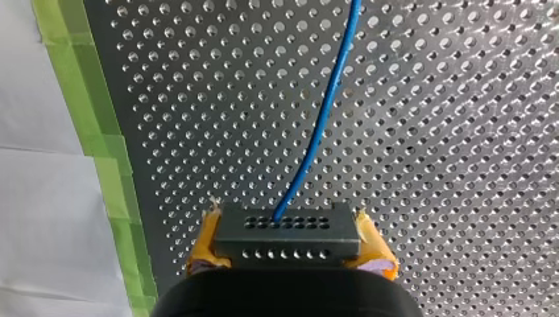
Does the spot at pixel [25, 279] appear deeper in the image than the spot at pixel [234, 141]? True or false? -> True
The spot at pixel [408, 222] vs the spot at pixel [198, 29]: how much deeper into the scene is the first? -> About 7.4 cm
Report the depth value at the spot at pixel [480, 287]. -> About 46.2 cm
